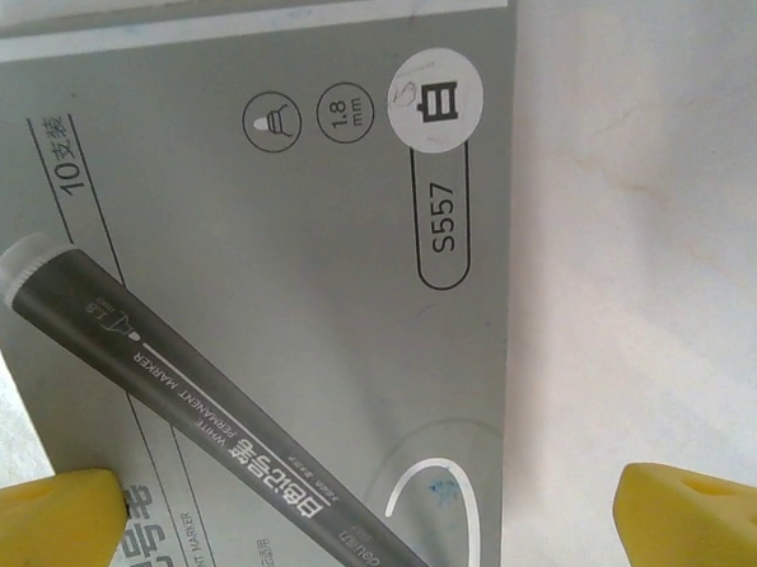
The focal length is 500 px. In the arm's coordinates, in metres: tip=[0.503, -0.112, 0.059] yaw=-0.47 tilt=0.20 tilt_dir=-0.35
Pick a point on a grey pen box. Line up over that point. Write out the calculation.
Grey pen box: at (263, 160)
Spot straight below the gripper: (357, 476)
Offset right in the image ≈ -0.013 m
Offset up in the image ≈ 0.059 m
Image right, in the arm's axes = (cos(yaw), sin(yaw)) = (cos(-0.47), sin(-0.47)) = (0.892, -0.453)
Image up, in the arm's axes = (-sin(yaw), cos(yaw)) = (0.453, 0.892)
Move = offset right * image right + offset up * image up = -0.013 * (0.892, -0.453) + 0.059 * (0.453, 0.892) = (0.015, 0.059) m
Target = tip + move = (0.503, -0.112) + (0.015, 0.059) = (0.518, -0.053) m
Length of the move = sqrt(0.015^2 + 0.059^2) = 0.061 m
Lined up to begin with (within 0.02 m)? 0.061 >= 0.02, so no
